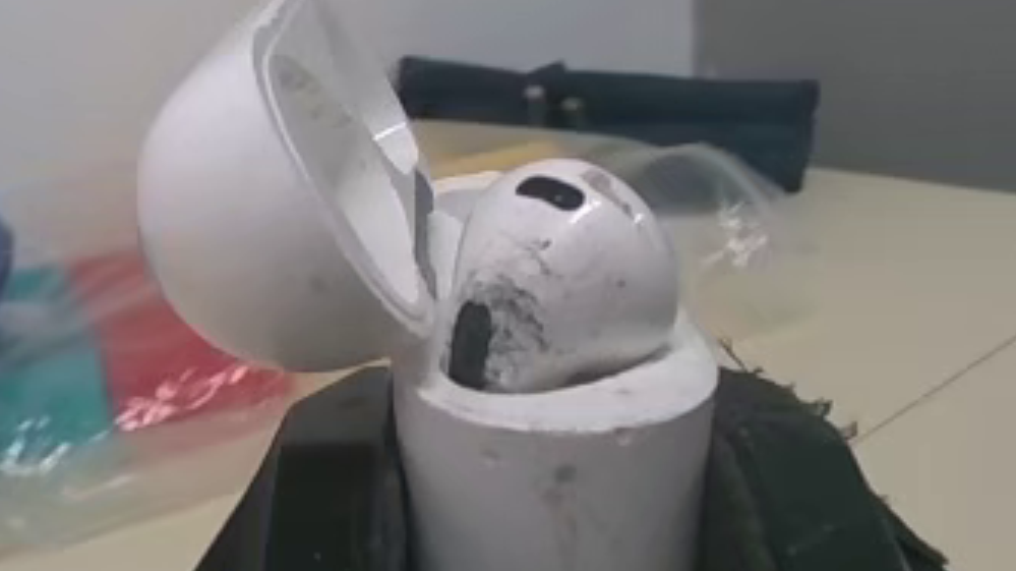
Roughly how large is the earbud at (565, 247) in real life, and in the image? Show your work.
True size ≈ 1.4 cm
Edge pixels: (558, 386), (570, 163)
Apparent size = √((570 − 558)² + (386 − 163)²) = 223 px
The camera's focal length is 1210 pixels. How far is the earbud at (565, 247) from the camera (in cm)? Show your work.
Distance = focal length × true size / apparent size = 1210 × 1.4 / 223 = 7.6 cm
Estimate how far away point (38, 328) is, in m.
0.487
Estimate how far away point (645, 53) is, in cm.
92.1
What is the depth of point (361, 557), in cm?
6.7
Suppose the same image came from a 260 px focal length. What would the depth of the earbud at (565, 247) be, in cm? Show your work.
Distance = focal length × true size / apparent size = 260 × 1.4 / 223 = 1.6 cm
